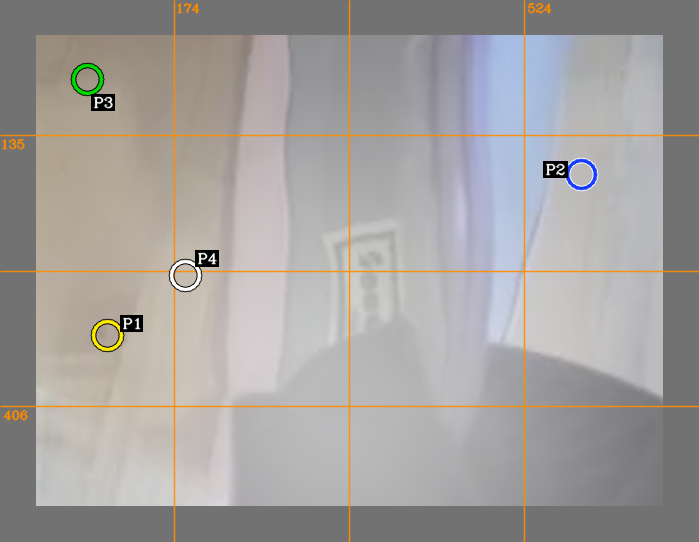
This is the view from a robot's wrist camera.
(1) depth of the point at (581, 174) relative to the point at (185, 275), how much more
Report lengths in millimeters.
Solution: approximately 52 mm
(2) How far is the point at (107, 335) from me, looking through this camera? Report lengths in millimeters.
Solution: approximately 251 mm
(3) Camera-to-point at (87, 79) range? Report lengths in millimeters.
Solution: approximately 269 mm
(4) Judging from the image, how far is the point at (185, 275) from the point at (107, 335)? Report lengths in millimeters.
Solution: approximately 29 mm
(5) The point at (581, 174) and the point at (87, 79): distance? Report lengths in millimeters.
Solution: approximately 161 mm
